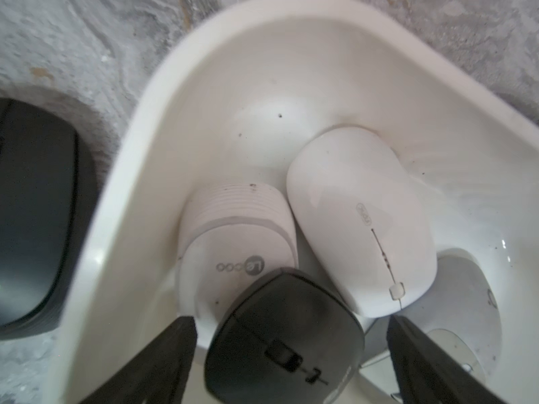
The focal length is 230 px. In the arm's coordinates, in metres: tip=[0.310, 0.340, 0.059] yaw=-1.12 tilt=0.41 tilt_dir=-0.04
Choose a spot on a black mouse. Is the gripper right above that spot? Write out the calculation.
Black mouse: pixel (284, 332)
Going straight down, the gripper lands at: (295, 327)
Error right in the picture ≈ -0.006 m
Error up in the picture ≈ 0.003 m
Picture right, in the arm's axes = (cos(yaw), sin(yaw)) = (cos(-1.12), sin(-1.12)) = (0.436, -0.900)
Picture up, in the arm's axes = (-sin(yaw), cos(yaw)) = (0.900, 0.436)
Move = error right * picture right + error up * picture up = -0.006 * (0.436, -0.900) + 0.003 * (0.900, 0.436) = (0.000, 0.007) m
New position = tip + move = (0.310, 0.340) + (0.000, 0.007) = (0.310, 0.347) m
Length of the move = sqrt(0.000^2 + 0.007^2) = 0.007 m
Lined up (within 0.02 m)? 0.007 < 0.02, so yes
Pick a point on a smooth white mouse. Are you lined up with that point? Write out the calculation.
Smooth white mouse: pixel (361, 216)
Going straight down, the gripper lands at: (295, 327)
Error right in the picture ≈ 0.036 m
Error up in the picture ≈ 0.040 m
Picture right, in the arm's axes = (cos(yaw), sin(yaw)) = (cos(-1.12), sin(-1.12)) = (0.436, -0.900)
Picture up, in the arm's axes = (-sin(yaw), cos(yaw)) = (0.900, 0.436)
Move = error right * picture right + error up * picture up = 0.036 * (0.436, -0.900) + 0.040 * (0.900, 0.436) = (0.052, -0.015) m
New position = tip + move = (0.310, 0.340) + (0.052, -0.015) = (0.362, 0.325) m
Length of the move = sqrt(0.052^2 + (-0.015)^2) = 0.054 m
Lined up (within 0.02 m)? 0.054 >= 0.02, so no
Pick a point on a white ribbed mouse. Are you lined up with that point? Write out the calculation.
White ribbed mouse: pixel (235, 237)
Going straight down, the gripper lands at: (295, 327)
Error right in the picture ≈ -0.025 m
Error up in the picture ≈ 0.034 m
Picture right, in the arm's axes = (cos(yaw), sin(yaw)) = (cos(-1.12), sin(-1.12)) = (0.436, -0.900)
Picture up, in the arm's axes = (-sin(yaw), cos(yaw)) = (0.900, 0.436)
Move = error right * picture right + error up * picture up = -0.025 * (0.436, -0.900) + 0.034 * (0.900, 0.436) = (0.020, 0.037) m
New position = tip + move = (0.310, 0.340) + (0.020, 0.037) = (0.330, 0.377) m
Length of the move = sqrt(0.020^2 + 0.037^2) = 0.042 m
Lined up (within 0.02 m)? 0.042 >= 0.02, so no
